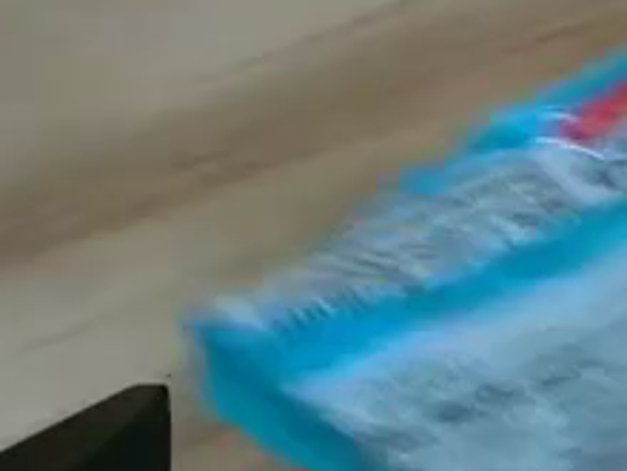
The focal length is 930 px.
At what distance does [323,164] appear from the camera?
130 millimetres

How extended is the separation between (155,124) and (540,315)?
54mm

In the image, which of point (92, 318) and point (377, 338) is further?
point (92, 318)

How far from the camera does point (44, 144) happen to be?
0.117 meters

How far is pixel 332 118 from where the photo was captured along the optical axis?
126 millimetres

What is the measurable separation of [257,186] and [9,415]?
0.052 meters

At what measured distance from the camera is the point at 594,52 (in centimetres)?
13.0

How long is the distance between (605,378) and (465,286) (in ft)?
0.075

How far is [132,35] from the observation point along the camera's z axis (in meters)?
0.112

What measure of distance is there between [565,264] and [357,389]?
0.029m

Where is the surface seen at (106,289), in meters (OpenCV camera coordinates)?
(-0.029, 0.008, 0.133)

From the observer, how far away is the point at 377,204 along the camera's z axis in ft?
0.447

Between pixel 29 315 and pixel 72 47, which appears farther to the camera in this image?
pixel 29 315

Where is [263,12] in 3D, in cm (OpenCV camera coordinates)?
(-0.6, -2.7, 11.4)

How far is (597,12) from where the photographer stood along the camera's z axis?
0.126 metres

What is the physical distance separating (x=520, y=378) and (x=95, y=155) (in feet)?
0.198

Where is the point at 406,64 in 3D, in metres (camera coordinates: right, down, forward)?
(0.013, -0.023, 0.124)

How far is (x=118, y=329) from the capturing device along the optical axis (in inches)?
5.44

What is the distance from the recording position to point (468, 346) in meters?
0.109

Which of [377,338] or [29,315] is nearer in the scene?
[377,338]
